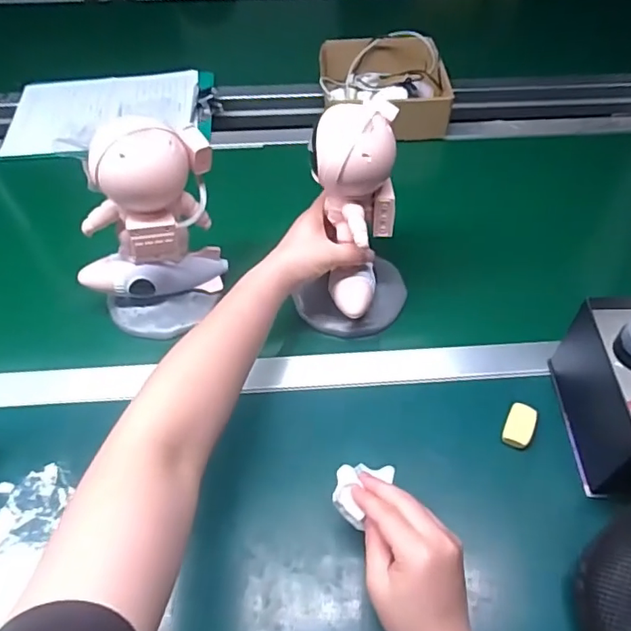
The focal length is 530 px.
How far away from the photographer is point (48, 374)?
591 millimetres

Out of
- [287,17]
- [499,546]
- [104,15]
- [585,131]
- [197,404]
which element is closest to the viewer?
[197,404]

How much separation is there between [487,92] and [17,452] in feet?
3.516

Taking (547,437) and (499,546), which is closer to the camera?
(499,546)

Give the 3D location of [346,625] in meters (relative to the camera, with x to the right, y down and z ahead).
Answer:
(0.026, 0.247, 0.427)

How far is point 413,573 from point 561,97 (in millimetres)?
1026

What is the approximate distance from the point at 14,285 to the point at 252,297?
899 millimetres

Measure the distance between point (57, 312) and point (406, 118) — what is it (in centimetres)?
87.2

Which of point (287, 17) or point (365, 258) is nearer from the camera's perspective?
point (365, 258)

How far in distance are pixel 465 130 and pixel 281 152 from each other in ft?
1.003

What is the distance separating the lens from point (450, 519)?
472mm

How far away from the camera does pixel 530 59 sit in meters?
1.196

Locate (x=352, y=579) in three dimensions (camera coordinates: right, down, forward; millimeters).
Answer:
(32, 220, 445)

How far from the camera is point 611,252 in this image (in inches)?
48.63

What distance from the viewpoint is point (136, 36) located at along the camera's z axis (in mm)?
1178

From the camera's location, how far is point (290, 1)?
126.2cm

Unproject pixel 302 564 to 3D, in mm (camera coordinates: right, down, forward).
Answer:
(-10, 209, 452)

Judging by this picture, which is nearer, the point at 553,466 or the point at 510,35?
the point at 553,466

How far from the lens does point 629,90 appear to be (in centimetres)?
96.6

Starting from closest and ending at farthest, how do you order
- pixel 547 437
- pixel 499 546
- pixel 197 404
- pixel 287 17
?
1. pixel 197 404
2. pixel 499 546
3. pixel 547 437
4. pixel 287 17

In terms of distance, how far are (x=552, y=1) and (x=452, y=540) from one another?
3.863 ft

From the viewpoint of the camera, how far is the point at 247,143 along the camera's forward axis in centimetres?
84.3

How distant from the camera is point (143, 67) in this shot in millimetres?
1225
